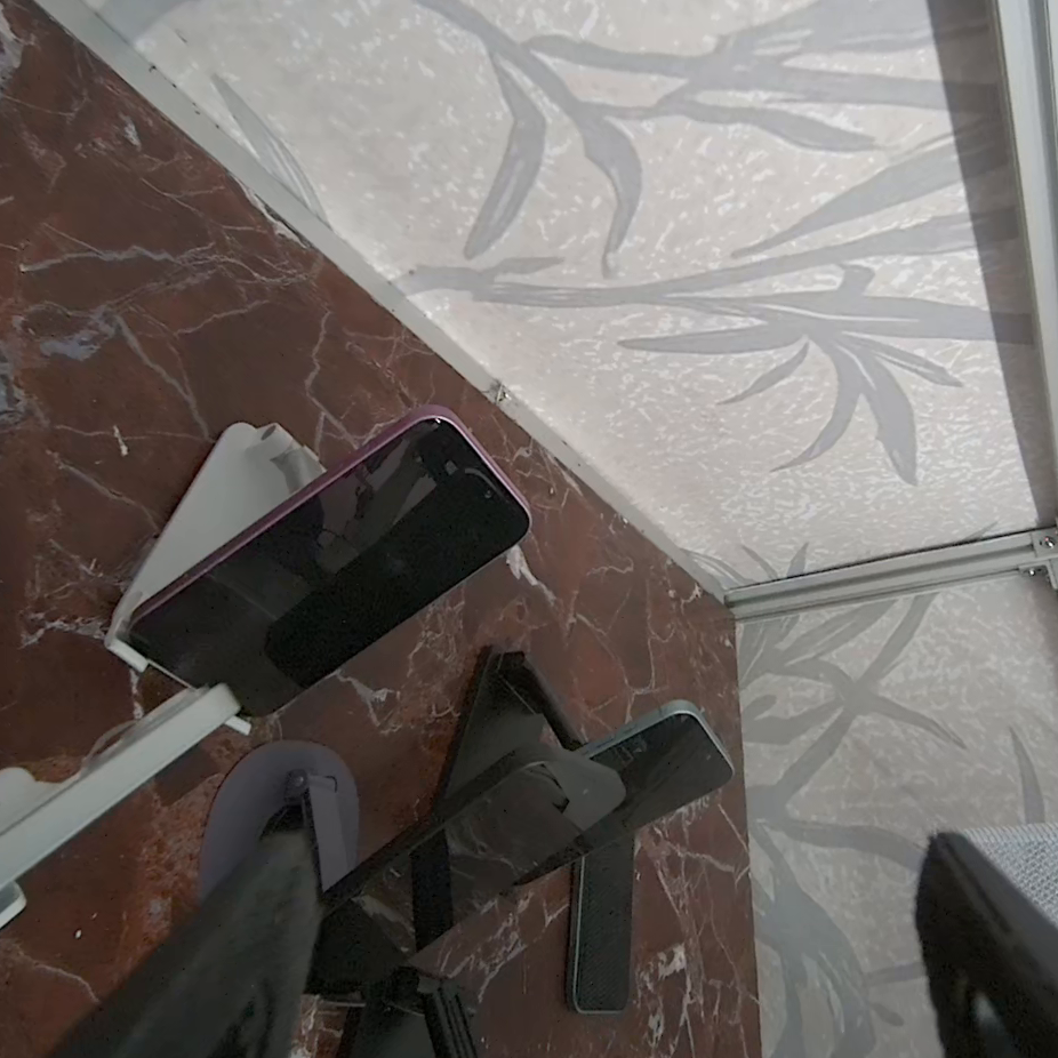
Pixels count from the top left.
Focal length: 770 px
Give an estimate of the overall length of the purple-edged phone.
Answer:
around 5.8 inches
